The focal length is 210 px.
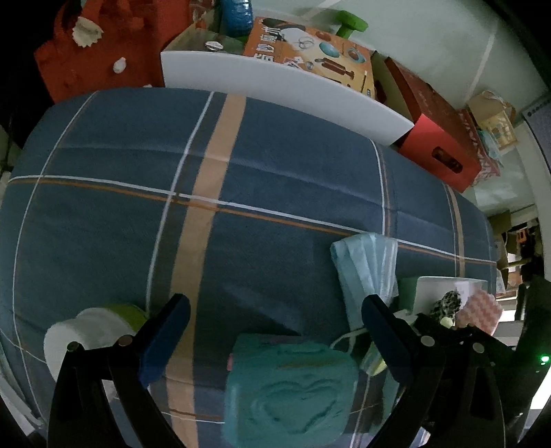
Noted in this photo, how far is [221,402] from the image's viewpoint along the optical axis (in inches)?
5.94

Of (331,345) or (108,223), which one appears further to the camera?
(331,345)

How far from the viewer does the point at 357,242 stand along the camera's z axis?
0.20 meters

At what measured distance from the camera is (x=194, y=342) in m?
0.16

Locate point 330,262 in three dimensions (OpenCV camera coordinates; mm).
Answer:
(56, 25, 207)

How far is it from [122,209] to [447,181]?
2.210 feet

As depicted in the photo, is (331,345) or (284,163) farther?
(284,163)

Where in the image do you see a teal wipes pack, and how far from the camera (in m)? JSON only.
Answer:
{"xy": [289, 389], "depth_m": 0.093}

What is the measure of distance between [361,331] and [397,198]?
0.18m

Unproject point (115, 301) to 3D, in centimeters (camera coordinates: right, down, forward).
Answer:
(-14.3, 5.8, 14.4)

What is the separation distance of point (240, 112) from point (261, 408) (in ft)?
0.91

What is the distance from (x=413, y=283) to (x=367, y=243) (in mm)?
79

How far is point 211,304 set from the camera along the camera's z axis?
0.17 meters

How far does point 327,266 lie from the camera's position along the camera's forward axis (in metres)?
0.20

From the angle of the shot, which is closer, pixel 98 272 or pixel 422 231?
pixel 98 272

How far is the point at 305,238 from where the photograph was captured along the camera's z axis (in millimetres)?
205

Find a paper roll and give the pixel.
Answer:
[86,331]

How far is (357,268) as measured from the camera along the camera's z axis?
0.19m

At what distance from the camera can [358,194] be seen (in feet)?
0.77
